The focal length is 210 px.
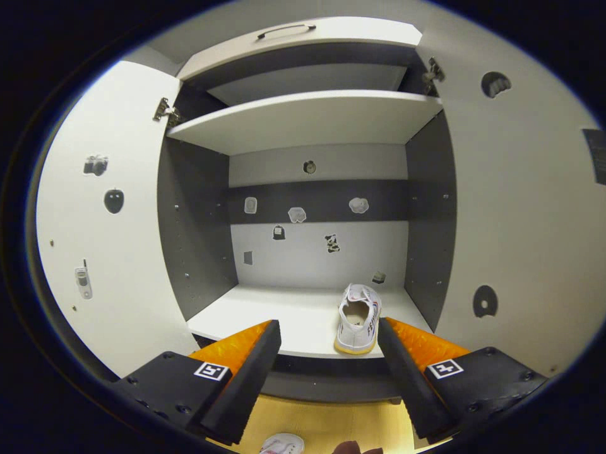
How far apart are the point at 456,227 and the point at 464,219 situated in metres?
0.027

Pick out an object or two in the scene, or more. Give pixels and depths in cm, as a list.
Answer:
- shelf (276, 315): 40.9 cm

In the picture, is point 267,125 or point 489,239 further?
point 267,125

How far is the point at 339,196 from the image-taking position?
52.6 cm

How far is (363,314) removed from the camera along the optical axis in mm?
315

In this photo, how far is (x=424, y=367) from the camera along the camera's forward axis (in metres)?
0.060

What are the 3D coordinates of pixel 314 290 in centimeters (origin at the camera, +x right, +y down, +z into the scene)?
(2.8, 20.3, 54.7)

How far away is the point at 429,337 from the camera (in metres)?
0.087

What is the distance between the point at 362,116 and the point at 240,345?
400 millimetres

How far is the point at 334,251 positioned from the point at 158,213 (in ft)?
1.449

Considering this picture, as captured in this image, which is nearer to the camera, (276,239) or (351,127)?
(351,127)

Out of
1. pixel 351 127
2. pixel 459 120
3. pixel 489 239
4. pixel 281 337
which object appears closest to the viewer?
pixel 489 239

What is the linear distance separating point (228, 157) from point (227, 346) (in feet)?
1.933

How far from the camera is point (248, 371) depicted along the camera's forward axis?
0.075 metres

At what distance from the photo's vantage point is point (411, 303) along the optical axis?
39.9 cm

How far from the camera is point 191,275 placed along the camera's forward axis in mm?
395

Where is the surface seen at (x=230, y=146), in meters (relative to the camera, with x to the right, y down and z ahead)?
(-0.194, -0.237, 0.469)

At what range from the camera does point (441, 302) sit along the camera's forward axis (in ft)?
0.854
